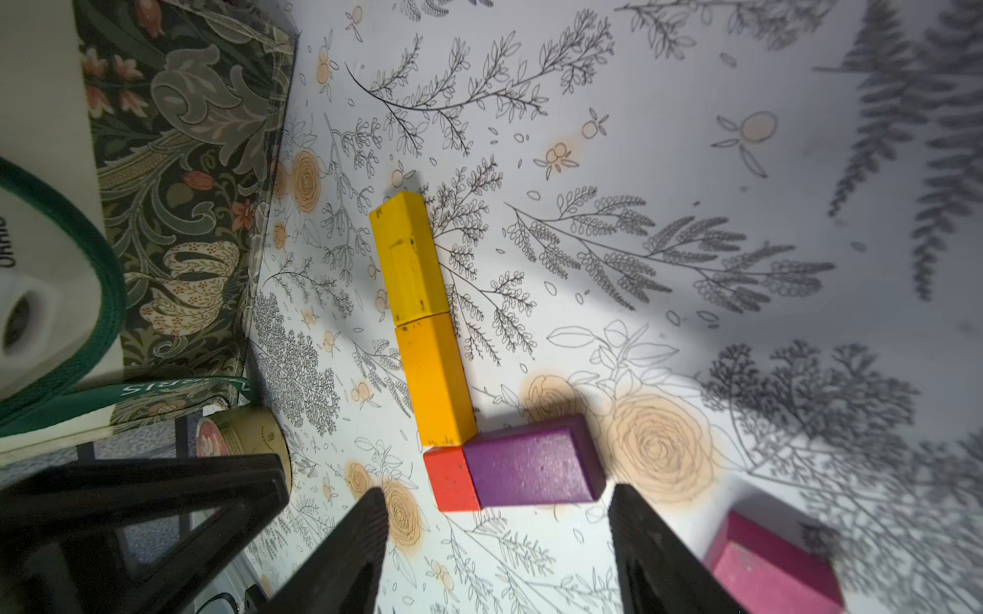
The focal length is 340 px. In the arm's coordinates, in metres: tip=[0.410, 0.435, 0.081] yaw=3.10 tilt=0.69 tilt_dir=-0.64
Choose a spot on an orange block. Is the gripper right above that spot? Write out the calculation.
Orange block: pixel (452, 484)
Going straight down, the gripper lands at: (566, 440)
Offset right in the picture ≈ -0.060 m
Offset up in the picture ≈ -0.039 m
Picture right, in the arm's axes = (cos(yaw), sin(yaw)) = (cos(3.10), sin(3.10)) = (-0.999, 0.042)
Picture up, in the arm's axes = (-sin(yaw), cos(yaw)) = (-0.042, -0.999)
Move = offset right * picture right + offset up * picture up = -0.060 * (-0.999, 0.042) + (-0.039) * (-0.042, -0.999) = (0.062, 0.036) m
New position = tip + move = (0.410, 0.435) + (0.062, 0.036) = (0.472, 0.471) m
Length of the move = sqrt(0.062^2 + 0.036^2) = 0.072 m
Lined up (within 0.02 m)? 0.072 >= 0.02, so no
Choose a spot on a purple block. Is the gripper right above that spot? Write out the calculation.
Purple block: pixel (534, 463)
Going straight down, the gripper lands at: (566, 440)
Offset right in the picture ≈ -0.014 m
Offset up in the picture ≈ -0.014 m
Picture right, in the arm's axes = (cos(yaw), sin(yaw)) = (cos(3.10), sin(3.10)) = (-0.999, 0.042)
Picture up, in the arm's axes = (-sin(yaw), cos(yaw)) = (-0.042, -0.999)
Move = offset right * picture right + offset up * picture up = -0.014 * (-0.999, 0.042) + (-0.014) * (-0.042, -0.999) = (0.015, 0.013) m
New position = tip + move = (0.410, 0.435) + (0.015, 0.013) = (0.425, 0.448) m
Length of the move = sqrt(0.015^2 + 0.013^2) = 0.01985 m
Lined up (within 0.02 m)? 0.01985 < 0.02, so yes
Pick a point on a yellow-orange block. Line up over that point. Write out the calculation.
Yellow-orange block: pixel (425, 337)
Going straight down, the gripper lands at: (566, 440)
Offset right in the picture ≈ -0.074 m
Offset up in the picture ≈ 0.030 m
Picture right, in the arm's axes = (cos(yaw), sin(yaw)) = (cos(3.10), sin(3.10)) = (-0.999, 0.042)
Picture up, in the arm's axes = (-sin(yaw), cos(yaw)) = (-0.042, -0.999)
Move = offset right * picture right + offset up * picture up = -0.074 * (-0.999, 0.042) + 0.030 * (-0.042, -0.999) = (0.073, -0.033) m
New position = tip + move = (0.410, 0.435) + (0.073, -0.033) = (0.483, 0.402) m
Length of the move = sqrt(0.073^2 + (-0.033)^2) = 0.080 m
Lined up before the move (within 0.02 m)? 0.080 >= 0.02, so no
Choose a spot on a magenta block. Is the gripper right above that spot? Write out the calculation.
Magenta block: pixel (773, 576)
Going straight down, the gripper lands at: (566, 440)
Offset right in the picture ≈ 0.064 m
Offset up in the picture ≈ -0.022 m
Picture right, in the arm's axes = (cos(yaw), sin(yaw)) = (cos(3.10), sin(3.10)) = (-0.999, 0.042)
Picture up, in the arm's axes = (-sin(yaw), cos(yaw)) = (-0.042, -0.999)
Move = offset right * picture right + offset up * picture up = 0.064 * (-0.999, 0.042) + (-0.022) * (-0.042, -0.999) = (-0.063, 0.025) m
New position = tip + move = (0.410, 0.435) + (-0.063, 0.025) = (0.347, 0.460) m
Length of the move = sqrt((-0.063)^2 + 0.025^2) = 0.068 m
Lined up (within 0.02 m)? 0.068 >= 0.02, so no
